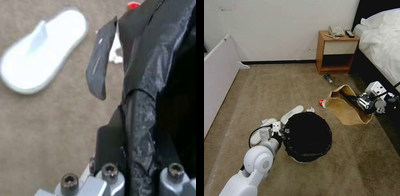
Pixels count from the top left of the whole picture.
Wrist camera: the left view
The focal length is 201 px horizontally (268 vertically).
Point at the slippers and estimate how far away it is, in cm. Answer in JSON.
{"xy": [41, 51], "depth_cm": 45.8}
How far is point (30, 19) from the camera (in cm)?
52.8
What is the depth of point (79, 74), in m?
0.519
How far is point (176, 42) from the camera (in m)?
0.115
